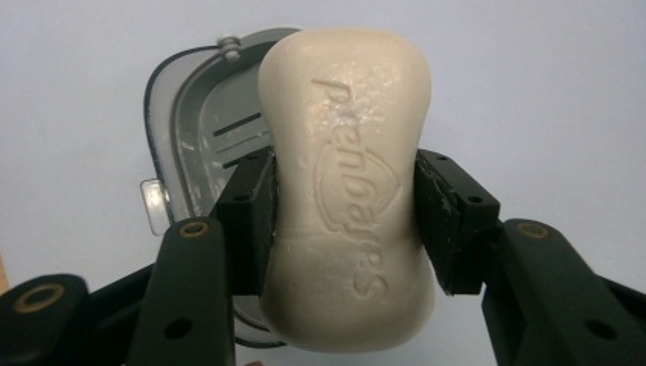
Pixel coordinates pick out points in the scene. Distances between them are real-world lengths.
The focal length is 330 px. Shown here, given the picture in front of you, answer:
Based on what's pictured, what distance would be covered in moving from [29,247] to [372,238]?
0.182 meters

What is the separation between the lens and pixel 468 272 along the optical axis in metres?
0.075

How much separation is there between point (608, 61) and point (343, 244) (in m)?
0.225

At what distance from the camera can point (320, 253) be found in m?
0.080

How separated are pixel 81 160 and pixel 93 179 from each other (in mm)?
12

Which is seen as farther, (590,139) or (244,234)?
(590,139)

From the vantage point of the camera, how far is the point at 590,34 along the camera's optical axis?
7.96 inches

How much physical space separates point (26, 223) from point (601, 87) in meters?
0.329

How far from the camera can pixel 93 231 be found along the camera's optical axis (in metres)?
0.168

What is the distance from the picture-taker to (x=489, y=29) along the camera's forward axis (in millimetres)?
199

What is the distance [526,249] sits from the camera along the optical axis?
0.211 ft

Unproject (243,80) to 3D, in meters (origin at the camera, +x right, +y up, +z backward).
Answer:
(-0.035, 0.046, -0.149)

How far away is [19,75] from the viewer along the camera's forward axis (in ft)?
0.578

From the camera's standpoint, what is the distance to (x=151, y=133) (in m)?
0.135

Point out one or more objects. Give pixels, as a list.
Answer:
- clear grey soap dish [198,128]

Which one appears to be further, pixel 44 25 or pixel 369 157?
pixel 44 25

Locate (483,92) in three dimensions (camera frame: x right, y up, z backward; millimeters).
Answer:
(96, 53, -193)

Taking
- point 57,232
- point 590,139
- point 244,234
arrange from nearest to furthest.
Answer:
1. point 244,234
2. point 57,232
3. point 590,139
